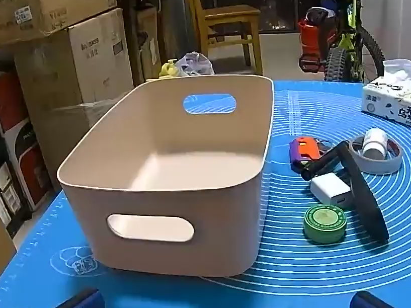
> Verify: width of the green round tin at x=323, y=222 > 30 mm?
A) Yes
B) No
A
